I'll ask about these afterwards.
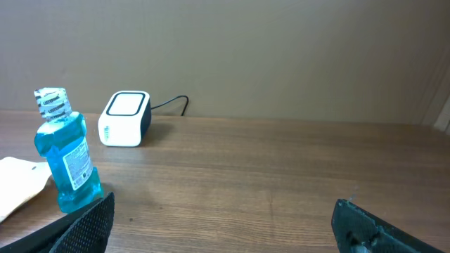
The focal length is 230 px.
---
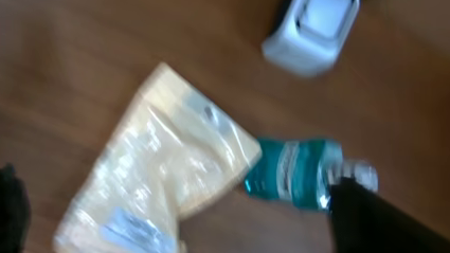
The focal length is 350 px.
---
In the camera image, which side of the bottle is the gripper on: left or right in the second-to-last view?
Right
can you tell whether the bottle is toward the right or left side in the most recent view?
Right
